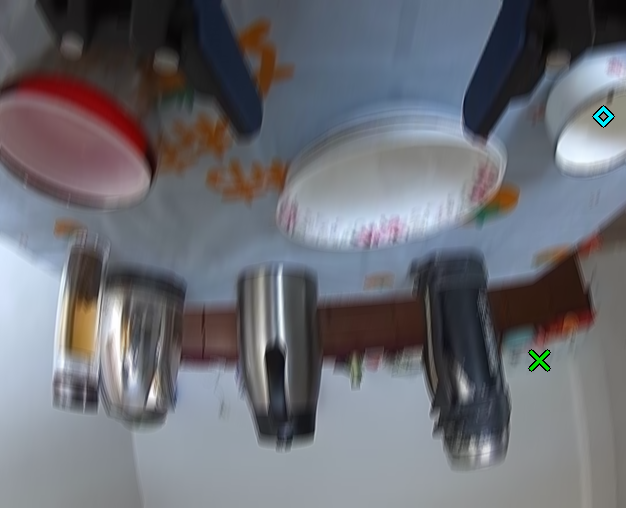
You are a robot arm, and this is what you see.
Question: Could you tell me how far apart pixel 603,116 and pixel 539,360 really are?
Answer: Just about 2623 millimetres.

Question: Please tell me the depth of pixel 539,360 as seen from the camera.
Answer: It's about 2187 millimetres away.

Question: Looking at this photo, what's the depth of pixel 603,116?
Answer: I'd say 203 millimetres.

